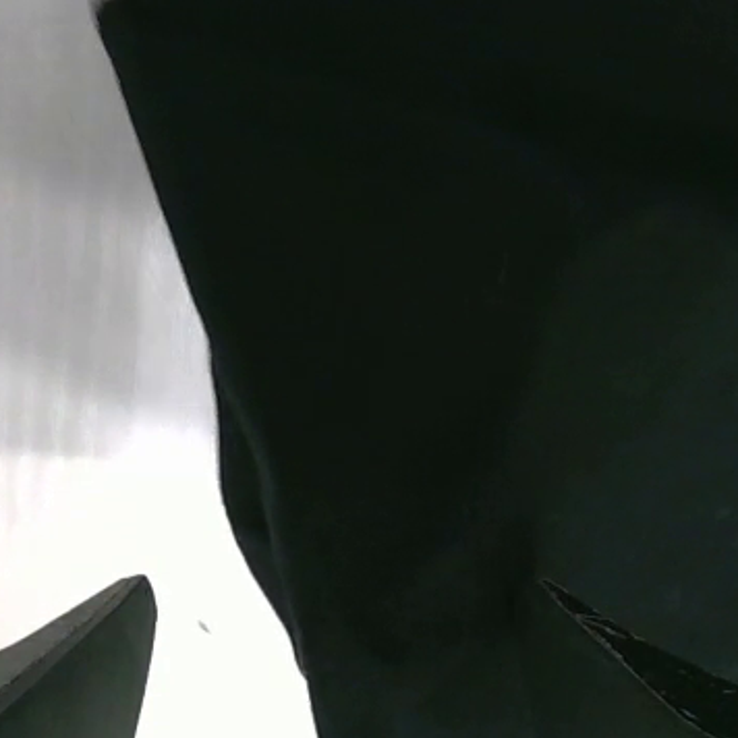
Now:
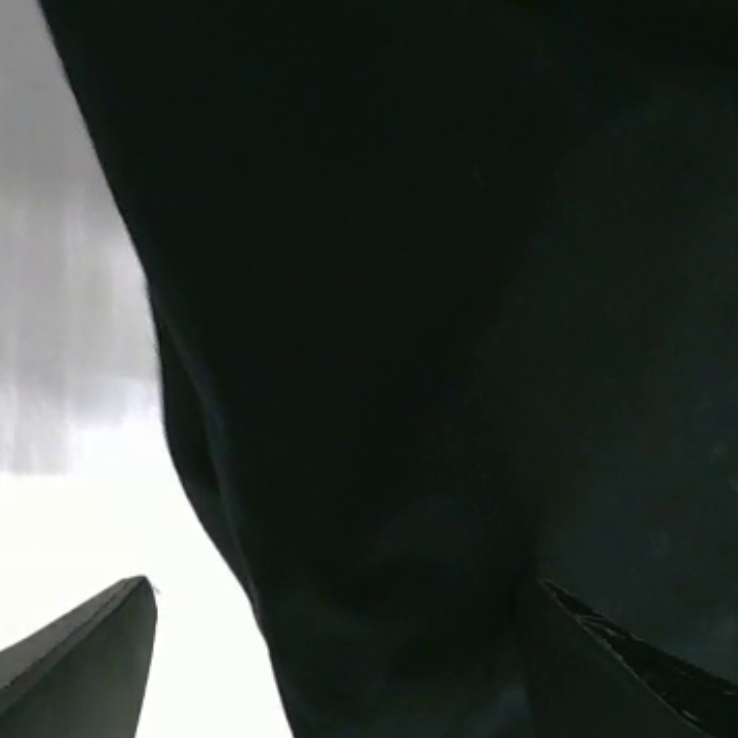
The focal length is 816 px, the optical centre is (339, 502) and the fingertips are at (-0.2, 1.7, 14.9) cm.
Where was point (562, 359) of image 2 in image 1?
[574, 422]
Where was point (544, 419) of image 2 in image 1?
[558, 473]
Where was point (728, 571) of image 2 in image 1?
[732, 617]
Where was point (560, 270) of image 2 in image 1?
[572, 347]
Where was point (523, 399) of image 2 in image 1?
[539, 454]
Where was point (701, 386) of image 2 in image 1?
[702, 451]
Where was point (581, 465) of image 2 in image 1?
[592, 515]
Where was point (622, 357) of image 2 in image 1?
[629, 423]
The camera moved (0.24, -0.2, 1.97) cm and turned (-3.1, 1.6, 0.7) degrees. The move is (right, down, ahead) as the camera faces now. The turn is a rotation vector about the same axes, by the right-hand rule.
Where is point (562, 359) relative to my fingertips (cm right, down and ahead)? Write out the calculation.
Same point in image 1: (574, 422)
Lens distortion: too large to triangulate
Depth ≈ 14.0 cm
Right of the camera = (x − centre x) × depth / focal length = (562 − 339) × 14.0 / 816 = 3.8 cm
Down from the camera = (y − centre y) × depth / focal length = (359 − 502) × 14.0 / 816 = -2.5 cm
From the fingertips = (right, down, depth) − fingertips = (3.8, -2.5, 14.0) − (-0.2, 1.7, 14.9) = (4.0, -4.2, -0.9) cm
Between the fingers? no
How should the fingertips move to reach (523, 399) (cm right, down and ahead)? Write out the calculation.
Same point in image 1: (539, 454)
Lens distortion: small
Without the rotation = (539, 454) rotated by (3.1, -1.6, -0.7) degrees = (515, 408)
Disparity in y = 408 − 399 = 9 px, too small to triangulate
Depth ≈ 14.3 cm
Right of the camera = (x − centre x) × depth / focal length = (523 − 339) × 14.3 / 816 = 3.2 cm
Down from the camera = (y − centre y) × depth / focal length = (399 − 502) × 14.3 / 816 = -1.8 cm
From the fingertips = (right, down, depth) − fingertips = (3.2, -1.8, 14.3) − (-0.2, 1.7, 14.9) = (3.4, -3.5, -0.6) cm
Between the fingers? no
